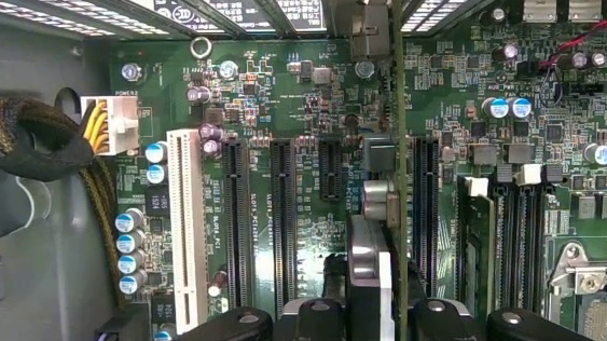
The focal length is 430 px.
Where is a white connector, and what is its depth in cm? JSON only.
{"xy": [123, 106], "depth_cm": 16.9}
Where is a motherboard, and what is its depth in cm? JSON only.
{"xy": [550, 175], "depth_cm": 16.8}
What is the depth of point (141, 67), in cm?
18.0
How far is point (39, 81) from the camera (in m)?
0.15
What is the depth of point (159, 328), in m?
0.19
